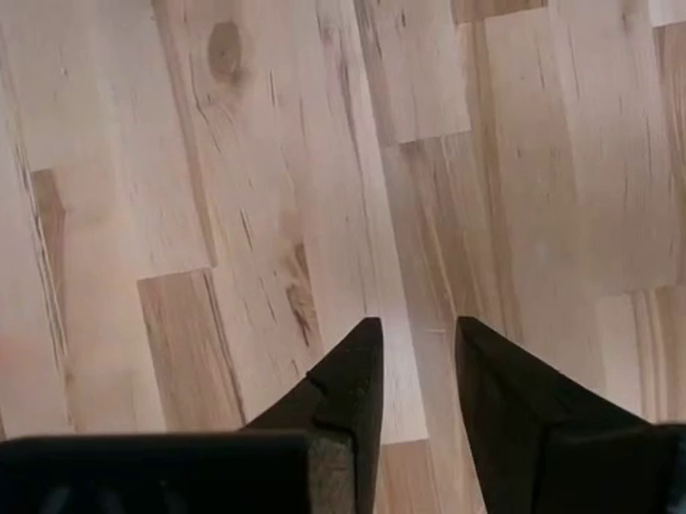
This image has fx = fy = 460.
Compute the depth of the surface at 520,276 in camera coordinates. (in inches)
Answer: Estimated at 8.5 in.
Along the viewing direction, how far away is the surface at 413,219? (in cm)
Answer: It's 22.1 cm away.
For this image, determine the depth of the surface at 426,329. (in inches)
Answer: The depth is 8.7 in.
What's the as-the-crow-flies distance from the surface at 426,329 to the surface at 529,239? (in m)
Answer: ~0.065 m
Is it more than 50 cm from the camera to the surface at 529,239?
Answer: no
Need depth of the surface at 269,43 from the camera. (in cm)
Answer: Looks like 22.6 cm.
